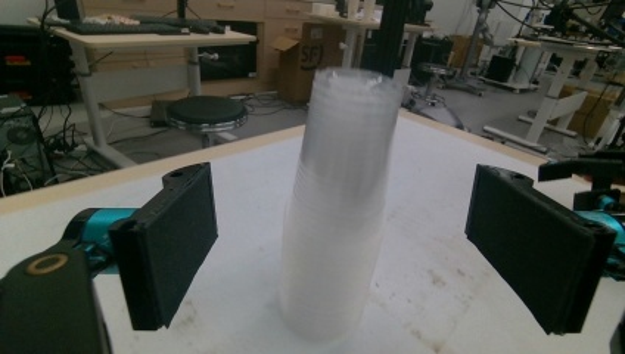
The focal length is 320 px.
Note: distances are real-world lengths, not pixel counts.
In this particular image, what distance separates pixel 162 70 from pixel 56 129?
676 millimetres

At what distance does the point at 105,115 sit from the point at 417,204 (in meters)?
2.272

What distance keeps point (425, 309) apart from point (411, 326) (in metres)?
0.025

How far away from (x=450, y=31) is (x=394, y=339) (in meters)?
4.822

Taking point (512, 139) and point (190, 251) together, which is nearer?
point (190, 251)

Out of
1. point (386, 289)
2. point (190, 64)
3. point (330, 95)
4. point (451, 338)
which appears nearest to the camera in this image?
point (330, 95)

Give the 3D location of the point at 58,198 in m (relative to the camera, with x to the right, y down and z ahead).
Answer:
(-0.273, 0.025, 0.342)

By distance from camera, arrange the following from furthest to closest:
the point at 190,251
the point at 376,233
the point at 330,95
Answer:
the point at 376,233 > the point at 330,95 > the point at 190,251

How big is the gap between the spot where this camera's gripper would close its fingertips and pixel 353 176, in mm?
65

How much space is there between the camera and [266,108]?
259.8cm

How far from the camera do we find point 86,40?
1103mm

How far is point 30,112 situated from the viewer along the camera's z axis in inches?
47.29

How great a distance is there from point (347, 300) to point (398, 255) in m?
0.124

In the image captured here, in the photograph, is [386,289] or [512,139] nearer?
[386,289]

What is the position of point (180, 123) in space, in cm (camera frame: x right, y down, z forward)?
(-47.6, -19.1, 116.0)

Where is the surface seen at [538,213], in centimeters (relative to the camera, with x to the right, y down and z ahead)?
(5.4, 0.9, 7.6)

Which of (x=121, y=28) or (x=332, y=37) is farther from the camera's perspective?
(x=332, y=37)

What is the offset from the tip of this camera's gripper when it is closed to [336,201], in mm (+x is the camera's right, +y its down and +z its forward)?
(4, 8, 70)

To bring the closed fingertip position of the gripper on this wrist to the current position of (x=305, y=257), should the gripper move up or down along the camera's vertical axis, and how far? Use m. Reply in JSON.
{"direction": "down", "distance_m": 0.046}

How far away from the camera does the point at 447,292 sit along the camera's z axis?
290 mm

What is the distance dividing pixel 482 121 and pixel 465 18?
2087mm

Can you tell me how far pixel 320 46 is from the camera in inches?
101.48

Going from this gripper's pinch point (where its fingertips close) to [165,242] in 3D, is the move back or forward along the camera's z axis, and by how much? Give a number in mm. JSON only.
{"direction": "back", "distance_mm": 41}

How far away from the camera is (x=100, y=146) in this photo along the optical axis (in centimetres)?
157.8

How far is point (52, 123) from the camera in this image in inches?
71.02

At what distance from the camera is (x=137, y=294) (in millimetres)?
67

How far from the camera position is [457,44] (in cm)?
436.1
